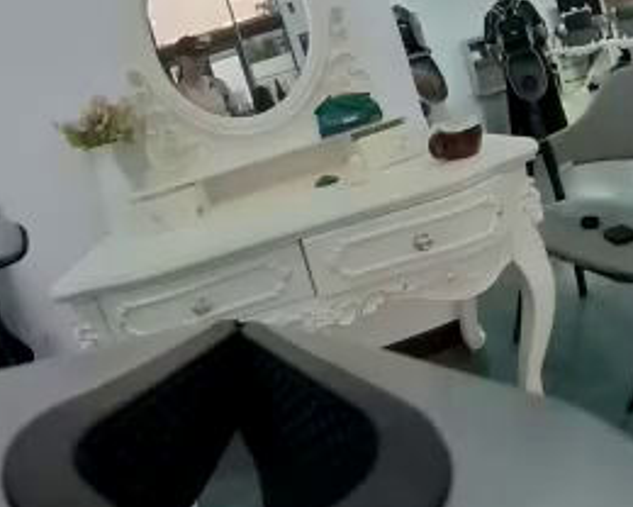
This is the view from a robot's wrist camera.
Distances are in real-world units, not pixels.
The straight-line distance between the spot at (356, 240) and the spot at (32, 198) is 0.918 m.
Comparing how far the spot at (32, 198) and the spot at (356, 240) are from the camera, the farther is the spot at (32, 198).
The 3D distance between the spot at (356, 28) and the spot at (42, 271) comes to 1.185 m.
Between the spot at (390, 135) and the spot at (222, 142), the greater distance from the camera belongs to the spot at (222, 142).
